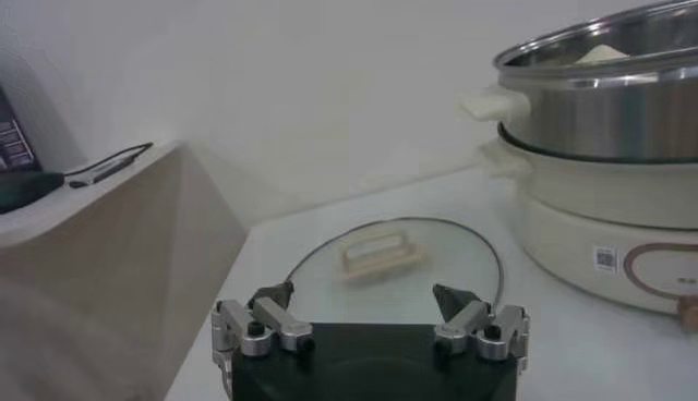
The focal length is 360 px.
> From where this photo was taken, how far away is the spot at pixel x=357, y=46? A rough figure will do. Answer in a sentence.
Its depth is about 596 millimetres.
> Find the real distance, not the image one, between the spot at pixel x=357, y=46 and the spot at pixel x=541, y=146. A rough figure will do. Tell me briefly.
383 millimetres or so.
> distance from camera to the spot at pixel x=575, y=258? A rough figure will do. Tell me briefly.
337 millimetres or so.
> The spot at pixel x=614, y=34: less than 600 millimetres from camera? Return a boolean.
true
